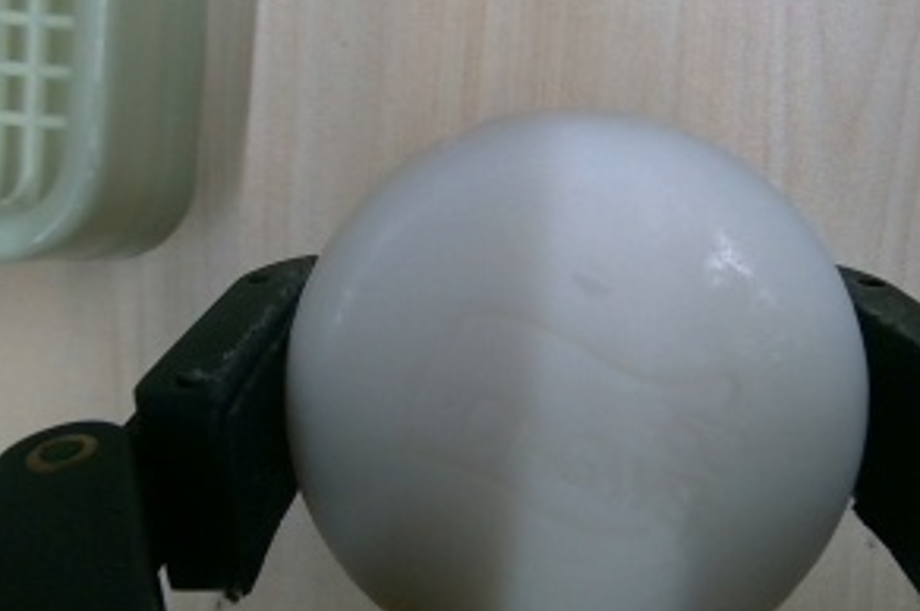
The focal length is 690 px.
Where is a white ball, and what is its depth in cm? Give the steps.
Pixel: (575, 398)
Edge pixels: (291, 374), (864, 374)
Span in the image = 864 - 291 = 573 px
Real span: about 6.1 cm
Distance = focal length * real span / span in the image = 690 * 6.1 / 573 = 7.3 cm
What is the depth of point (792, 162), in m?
0.147
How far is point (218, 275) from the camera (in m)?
0.151
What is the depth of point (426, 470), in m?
0.070
